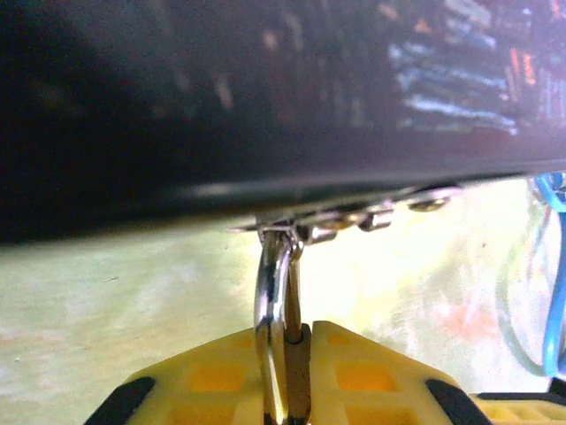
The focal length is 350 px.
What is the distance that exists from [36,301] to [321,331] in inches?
2.76

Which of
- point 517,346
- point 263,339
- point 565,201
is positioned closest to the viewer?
point 263,339

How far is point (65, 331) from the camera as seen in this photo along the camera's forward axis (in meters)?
0.087

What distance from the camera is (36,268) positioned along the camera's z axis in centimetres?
8.5

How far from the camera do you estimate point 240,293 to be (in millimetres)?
118

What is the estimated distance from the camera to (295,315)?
8.2 centimetres

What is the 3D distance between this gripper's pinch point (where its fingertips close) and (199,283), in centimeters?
3.2

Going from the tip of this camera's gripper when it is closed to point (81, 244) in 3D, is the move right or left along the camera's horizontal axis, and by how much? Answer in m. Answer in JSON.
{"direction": "left", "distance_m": 0.054}

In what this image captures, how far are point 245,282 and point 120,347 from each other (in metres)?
0.043

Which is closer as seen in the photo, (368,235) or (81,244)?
(81,244)

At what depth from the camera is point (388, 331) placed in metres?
0.164

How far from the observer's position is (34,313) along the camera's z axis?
0.084 m

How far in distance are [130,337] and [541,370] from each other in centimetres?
31.7

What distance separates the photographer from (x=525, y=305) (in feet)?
0.868

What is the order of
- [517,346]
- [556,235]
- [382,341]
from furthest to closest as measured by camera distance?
[556,235]
[517,346]
[382,341]

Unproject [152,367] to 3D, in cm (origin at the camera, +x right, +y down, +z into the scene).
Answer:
(-2.5, 3.0, 6.7)

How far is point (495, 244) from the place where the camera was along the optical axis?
0.242 metres

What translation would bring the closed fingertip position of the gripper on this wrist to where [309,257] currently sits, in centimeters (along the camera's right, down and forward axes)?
(1.0, -1.2, 4.3)

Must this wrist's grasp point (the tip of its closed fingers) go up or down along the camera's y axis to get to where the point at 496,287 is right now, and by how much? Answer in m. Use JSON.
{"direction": "down", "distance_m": 0.022}

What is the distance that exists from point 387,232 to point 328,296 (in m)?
0.049

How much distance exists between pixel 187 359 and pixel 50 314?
0.042 meters

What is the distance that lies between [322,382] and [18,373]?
0.237 ft

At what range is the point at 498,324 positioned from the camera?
0.234 meters

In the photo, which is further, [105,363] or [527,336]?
[527,336]

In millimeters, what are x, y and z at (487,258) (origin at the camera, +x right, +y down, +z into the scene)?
(138, 31, 233)

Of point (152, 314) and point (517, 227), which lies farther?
point (517, 227)

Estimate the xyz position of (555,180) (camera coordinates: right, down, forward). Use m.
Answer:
(0.248, -0.029, 0.312)
